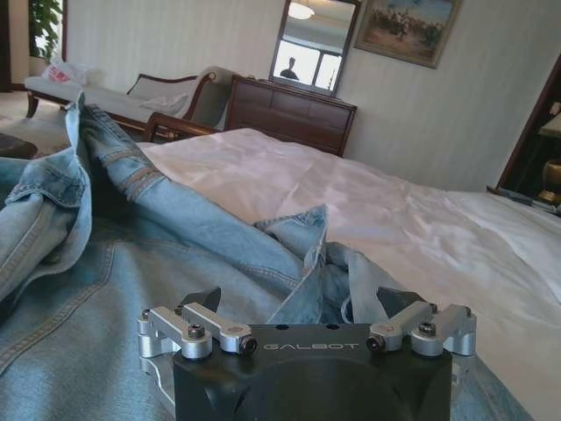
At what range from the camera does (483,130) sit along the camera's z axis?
3.335 metres

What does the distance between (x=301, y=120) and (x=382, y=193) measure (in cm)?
207.5

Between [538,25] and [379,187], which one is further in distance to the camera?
[538,25]

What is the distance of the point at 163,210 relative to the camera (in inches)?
19.74

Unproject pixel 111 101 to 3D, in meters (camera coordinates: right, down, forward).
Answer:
(-1.586, -1.063, 3.199)

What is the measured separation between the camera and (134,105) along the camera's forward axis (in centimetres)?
317.7

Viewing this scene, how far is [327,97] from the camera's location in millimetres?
3129

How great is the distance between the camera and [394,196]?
1255mm

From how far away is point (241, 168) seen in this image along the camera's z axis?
1.027 m

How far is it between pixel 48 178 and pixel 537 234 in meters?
1.118

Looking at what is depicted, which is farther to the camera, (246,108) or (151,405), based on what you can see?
(246,108)

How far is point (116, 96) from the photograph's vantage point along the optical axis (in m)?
3.392

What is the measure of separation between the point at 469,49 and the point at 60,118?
407.7 cm

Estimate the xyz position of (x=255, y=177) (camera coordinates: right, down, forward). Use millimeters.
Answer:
(-73, -105, 967)

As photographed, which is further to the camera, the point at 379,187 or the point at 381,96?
the point at 381,96

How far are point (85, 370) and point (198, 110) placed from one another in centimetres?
309.2

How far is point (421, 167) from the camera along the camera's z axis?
354.8cm

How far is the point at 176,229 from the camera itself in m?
0.523

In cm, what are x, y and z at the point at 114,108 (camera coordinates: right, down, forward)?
(-154.9, -99.0, 317.6)

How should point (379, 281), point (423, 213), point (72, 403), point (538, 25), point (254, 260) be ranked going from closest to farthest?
point (72, 403) < point (379, 281) < point (254, 260) < point (423, 213) < point (538, 25)

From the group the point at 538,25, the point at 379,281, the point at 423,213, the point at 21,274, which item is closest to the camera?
the point at 21,274

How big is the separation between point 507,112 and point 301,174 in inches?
122.59

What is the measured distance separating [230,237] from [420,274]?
37.8cm
